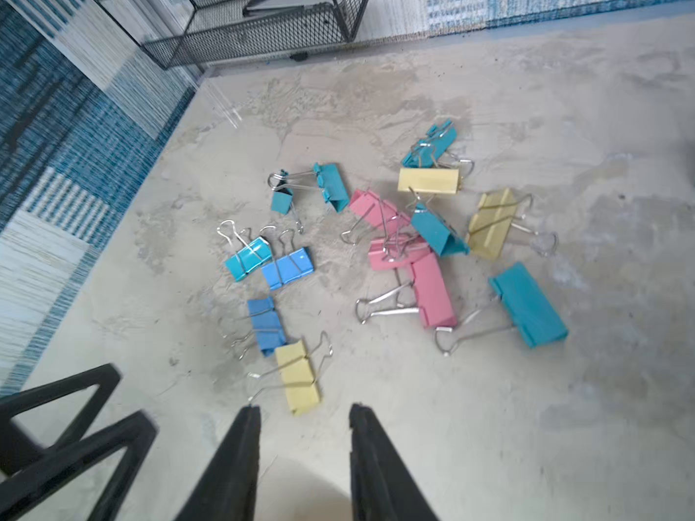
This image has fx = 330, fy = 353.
In this image, the yellow clip near x=432, y=180 sits on the gripper's right.
For the fingers to line up with the pink clip near x=435, y=305, the hand should shift 99 mm to the right.
Moving straight along its axis, the tool tip reaches the level of the pink clip near x=435, y=305 after 144 mm.
